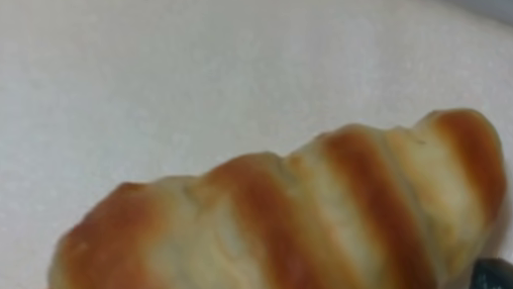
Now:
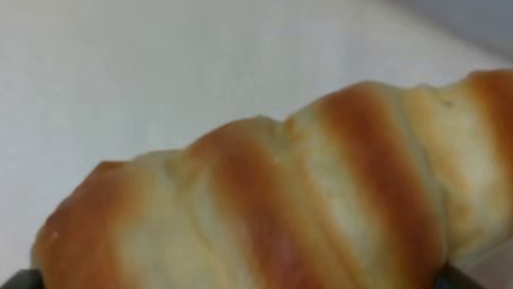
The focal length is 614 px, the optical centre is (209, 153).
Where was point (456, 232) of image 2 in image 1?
moved
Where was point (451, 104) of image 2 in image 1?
moved
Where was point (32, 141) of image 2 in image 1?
[35, 177]
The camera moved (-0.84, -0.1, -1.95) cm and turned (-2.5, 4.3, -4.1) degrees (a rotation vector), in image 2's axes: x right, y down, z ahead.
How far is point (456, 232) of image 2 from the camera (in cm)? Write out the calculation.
Match in image 1: it moved, so can't triangulate
Depth by eye ≈ 10.5 cm
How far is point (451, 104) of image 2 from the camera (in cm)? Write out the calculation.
Match in image 1: it moved, so can't triangulate
Depth by eye ≈ 11.0 cm
